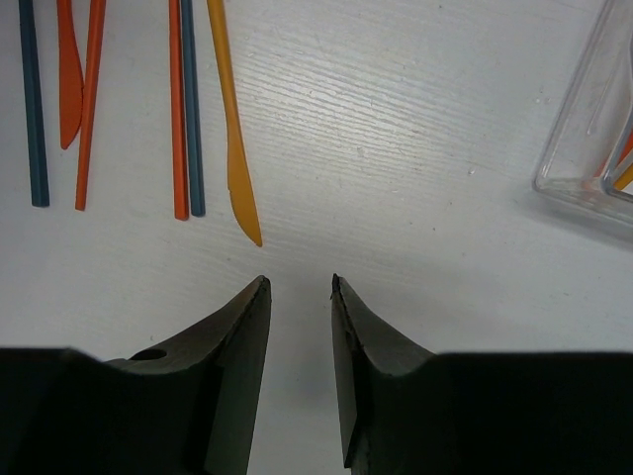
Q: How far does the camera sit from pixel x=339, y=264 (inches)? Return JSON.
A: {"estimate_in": 9.2}
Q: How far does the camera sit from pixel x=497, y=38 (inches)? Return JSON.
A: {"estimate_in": 8.4}
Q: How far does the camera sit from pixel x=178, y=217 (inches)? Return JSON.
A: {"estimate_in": 9.0}
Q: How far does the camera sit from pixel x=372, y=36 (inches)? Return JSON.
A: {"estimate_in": 8.4}
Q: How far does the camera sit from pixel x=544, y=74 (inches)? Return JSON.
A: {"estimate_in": 8.4}
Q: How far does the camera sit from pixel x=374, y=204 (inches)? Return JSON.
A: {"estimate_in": 8.9}
